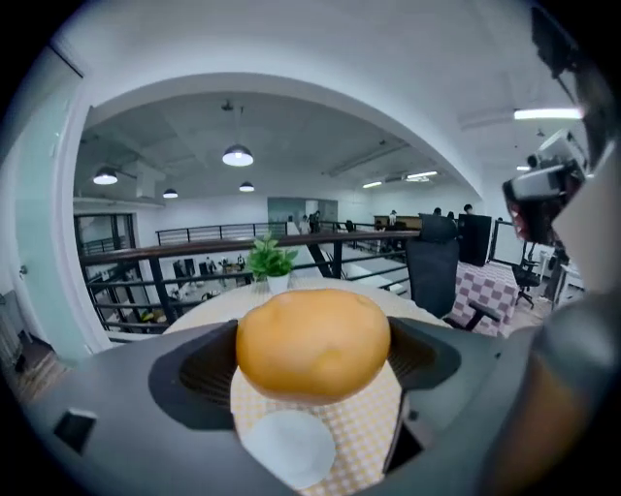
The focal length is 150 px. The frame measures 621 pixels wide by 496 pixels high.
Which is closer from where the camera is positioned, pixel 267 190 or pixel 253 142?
pixel 253 142

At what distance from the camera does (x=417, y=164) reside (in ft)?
14.231

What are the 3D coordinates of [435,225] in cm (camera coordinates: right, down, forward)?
(76.3, -15.3, 75.3)

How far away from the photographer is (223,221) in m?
5.571

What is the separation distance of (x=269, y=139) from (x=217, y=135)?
54.30 inches

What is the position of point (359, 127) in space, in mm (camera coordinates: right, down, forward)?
(1134, -2998, 2869)

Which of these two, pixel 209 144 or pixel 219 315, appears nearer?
pixel 219 315

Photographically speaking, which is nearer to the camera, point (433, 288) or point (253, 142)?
point (433, 288)

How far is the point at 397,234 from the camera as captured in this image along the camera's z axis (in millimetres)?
1409

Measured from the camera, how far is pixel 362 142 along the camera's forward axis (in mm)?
3620

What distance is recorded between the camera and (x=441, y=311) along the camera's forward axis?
0.636 metres

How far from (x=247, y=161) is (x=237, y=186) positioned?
389.0 cm

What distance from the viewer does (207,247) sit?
0.818 meters

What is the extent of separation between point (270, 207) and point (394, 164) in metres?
5.433

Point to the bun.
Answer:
(313, 339)

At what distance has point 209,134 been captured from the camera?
103.43 inches

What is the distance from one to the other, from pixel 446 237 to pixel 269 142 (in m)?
4.671

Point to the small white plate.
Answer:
(288,447)

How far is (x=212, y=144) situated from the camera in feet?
10.267
